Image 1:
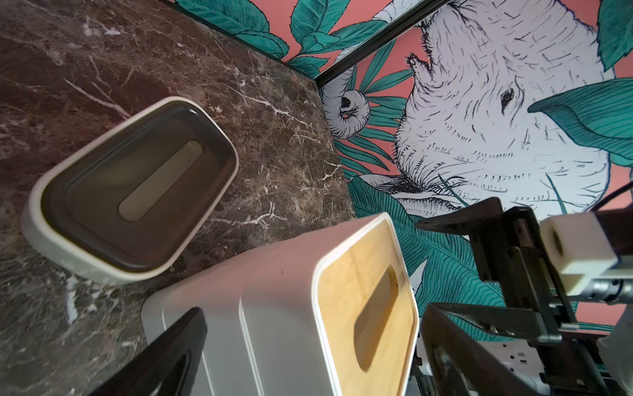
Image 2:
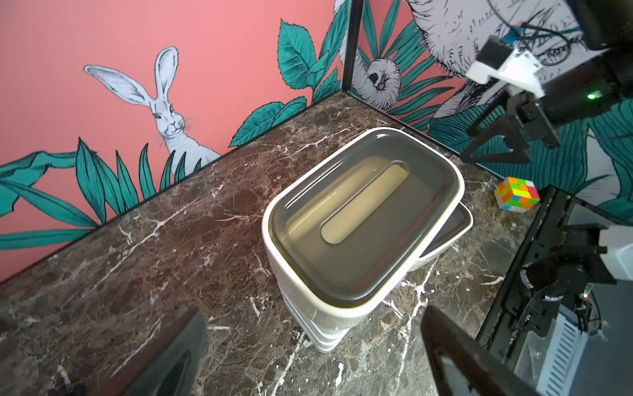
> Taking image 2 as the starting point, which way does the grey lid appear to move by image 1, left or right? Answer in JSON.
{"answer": "left"}
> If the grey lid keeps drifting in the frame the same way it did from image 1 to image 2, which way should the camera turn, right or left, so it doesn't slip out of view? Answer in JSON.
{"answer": "right"}
